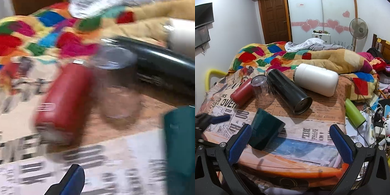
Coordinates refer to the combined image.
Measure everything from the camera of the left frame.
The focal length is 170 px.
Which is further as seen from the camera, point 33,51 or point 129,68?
point 33,51

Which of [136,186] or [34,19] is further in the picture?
[34,19]

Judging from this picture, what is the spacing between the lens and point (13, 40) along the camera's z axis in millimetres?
634

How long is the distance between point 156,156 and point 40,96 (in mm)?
229

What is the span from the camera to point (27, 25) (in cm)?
76.7

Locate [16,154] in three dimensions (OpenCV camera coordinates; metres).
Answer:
(-0.132, 0.079, 0.237)

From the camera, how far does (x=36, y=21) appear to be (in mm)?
807

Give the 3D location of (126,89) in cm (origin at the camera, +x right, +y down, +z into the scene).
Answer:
(3.6, -1.0, 21.2)

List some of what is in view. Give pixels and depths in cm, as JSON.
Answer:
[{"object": "cup", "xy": [193, 152], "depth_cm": 12.1}]

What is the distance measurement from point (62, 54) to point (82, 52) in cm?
6.7

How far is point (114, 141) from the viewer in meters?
0.213

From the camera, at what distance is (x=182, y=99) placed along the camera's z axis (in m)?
0.233

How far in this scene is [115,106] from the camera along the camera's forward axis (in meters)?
0.226

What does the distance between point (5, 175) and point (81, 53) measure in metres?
0.416

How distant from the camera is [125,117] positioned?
23.5cm

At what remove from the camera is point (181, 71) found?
20.4cm

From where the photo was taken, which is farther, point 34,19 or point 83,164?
point 34,19

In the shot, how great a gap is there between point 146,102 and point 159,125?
0.044 metres
